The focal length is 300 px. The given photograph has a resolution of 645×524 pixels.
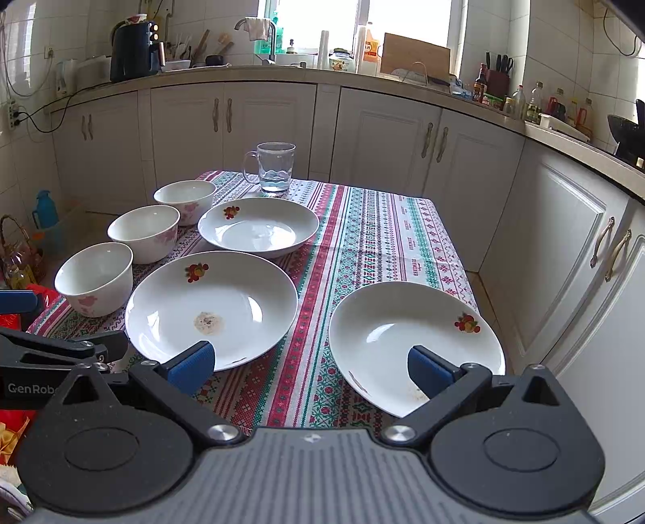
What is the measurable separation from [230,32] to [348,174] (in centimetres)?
109.4

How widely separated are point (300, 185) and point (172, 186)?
11.35 inches

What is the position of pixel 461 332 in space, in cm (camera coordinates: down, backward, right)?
(6.2, -30.5, 16.7)

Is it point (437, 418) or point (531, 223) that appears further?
point (531, 223)

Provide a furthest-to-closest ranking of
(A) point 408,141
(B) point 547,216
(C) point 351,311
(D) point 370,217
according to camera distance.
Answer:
(A) point 408,141 → (B) point 547,216 → (D) point 370,217 → (C) point 351,311

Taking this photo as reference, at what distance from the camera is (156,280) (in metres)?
0.317

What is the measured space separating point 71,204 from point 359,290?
190.7cm

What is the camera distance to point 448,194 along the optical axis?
1.101 meters

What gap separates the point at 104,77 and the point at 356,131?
133.8 cm

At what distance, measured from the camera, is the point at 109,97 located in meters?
1.009

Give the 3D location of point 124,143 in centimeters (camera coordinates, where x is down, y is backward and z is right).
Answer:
(-66.0, -115.8, -93.2)

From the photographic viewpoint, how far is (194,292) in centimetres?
33.9

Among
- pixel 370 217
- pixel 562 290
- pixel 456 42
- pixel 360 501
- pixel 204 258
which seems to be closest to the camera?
pixel 360 501

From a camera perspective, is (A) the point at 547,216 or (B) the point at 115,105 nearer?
(A) the point at 547,216

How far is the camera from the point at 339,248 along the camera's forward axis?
1.479 feet

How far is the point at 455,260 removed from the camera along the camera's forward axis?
0.455m

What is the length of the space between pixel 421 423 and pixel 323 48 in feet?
5.273

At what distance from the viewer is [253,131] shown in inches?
42.67

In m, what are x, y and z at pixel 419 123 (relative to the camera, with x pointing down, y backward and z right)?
(-0.575, -0.963, 0.393)

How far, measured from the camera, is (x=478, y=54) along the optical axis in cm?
104.3

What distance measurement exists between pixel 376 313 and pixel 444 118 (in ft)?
3.166

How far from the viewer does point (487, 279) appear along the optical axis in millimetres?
1171

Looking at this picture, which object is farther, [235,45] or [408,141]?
[235,45]
